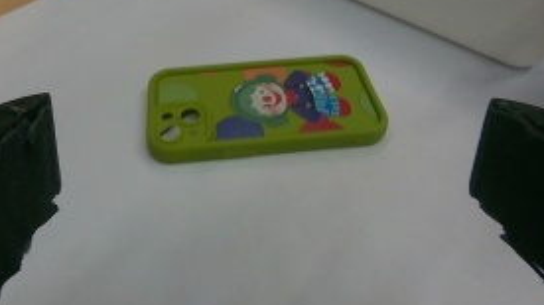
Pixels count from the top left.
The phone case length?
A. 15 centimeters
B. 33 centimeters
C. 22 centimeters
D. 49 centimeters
A
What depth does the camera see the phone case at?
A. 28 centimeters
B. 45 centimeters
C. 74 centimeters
A
